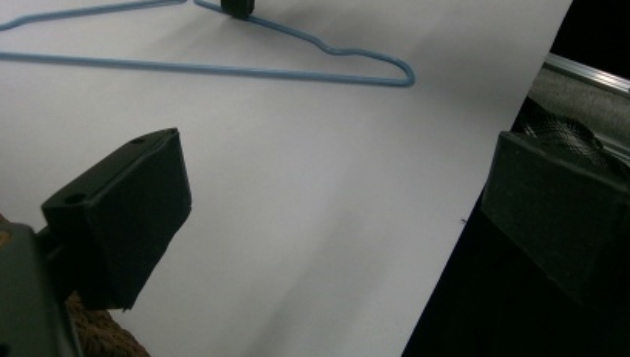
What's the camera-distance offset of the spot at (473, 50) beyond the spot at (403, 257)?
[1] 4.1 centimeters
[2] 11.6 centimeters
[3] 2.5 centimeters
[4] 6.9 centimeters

2

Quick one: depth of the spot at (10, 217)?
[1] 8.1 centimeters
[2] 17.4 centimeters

2

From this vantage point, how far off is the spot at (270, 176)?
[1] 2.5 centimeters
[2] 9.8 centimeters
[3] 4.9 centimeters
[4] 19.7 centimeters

4

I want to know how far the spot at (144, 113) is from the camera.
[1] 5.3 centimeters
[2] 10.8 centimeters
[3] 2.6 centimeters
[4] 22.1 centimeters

4

